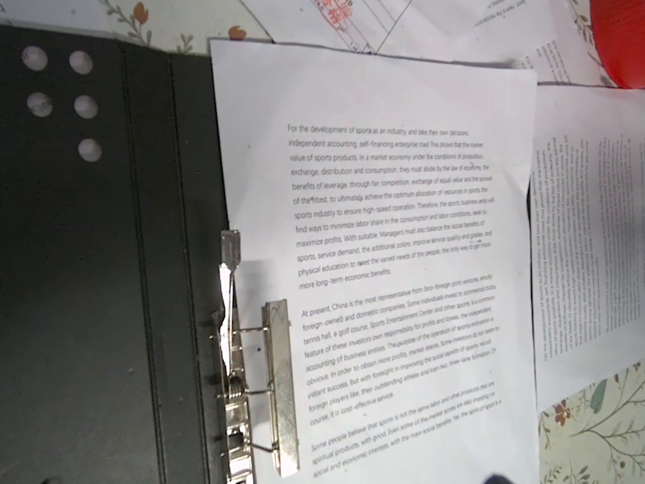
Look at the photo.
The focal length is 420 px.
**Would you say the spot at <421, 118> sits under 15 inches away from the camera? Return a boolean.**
true

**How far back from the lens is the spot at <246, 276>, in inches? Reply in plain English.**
The camera is separated from the spot at <246, 276> by 7.3 inches.

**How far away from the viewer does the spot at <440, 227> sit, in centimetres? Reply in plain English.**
The depth of the spot at <440, 227> is 25.5 centimetres.

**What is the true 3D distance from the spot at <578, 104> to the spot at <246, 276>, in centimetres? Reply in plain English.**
The spot at <578, 104> and the spot at <246, 276> sit about 28.7 centimetres from each other.

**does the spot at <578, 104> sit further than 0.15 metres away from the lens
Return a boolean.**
true

